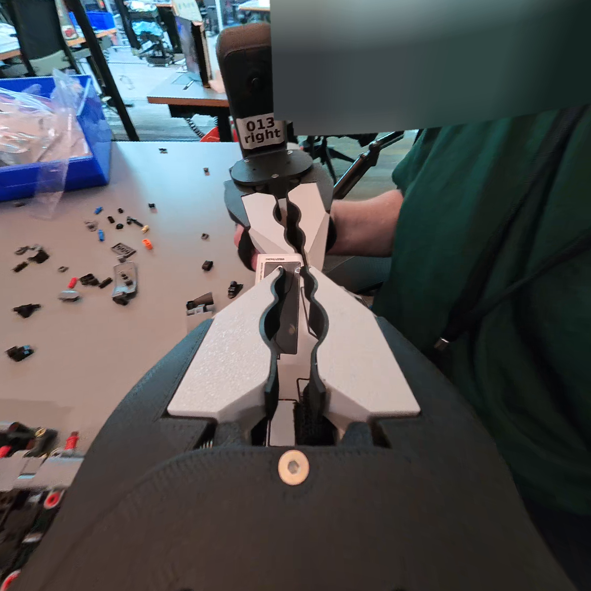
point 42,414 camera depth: 8.2 inches
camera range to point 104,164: 17.6 inches
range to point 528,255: 7.5 inches
